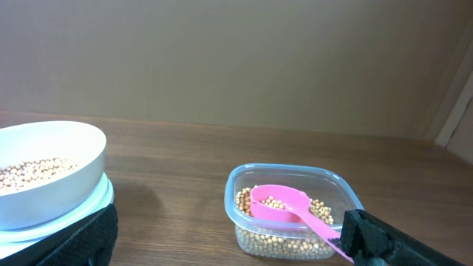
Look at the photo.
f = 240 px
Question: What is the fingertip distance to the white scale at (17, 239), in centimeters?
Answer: About 26.9 centimeters.

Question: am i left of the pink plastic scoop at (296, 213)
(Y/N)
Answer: Y.

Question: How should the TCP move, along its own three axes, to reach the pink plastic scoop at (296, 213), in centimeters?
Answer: 6.6 centimeters right, 11.3 centimeters down and 12.4 centimeters forward.

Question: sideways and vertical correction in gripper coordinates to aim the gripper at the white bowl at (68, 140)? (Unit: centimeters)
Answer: 24.9 centimeters left and 8.6 centimeters down.

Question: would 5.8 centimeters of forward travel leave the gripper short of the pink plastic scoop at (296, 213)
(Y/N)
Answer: Y.

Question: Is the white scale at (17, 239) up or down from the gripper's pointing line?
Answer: Down.

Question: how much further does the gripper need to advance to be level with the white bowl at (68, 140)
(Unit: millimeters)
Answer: About 245 millimeters.

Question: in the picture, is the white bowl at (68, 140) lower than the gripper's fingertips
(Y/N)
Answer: N.

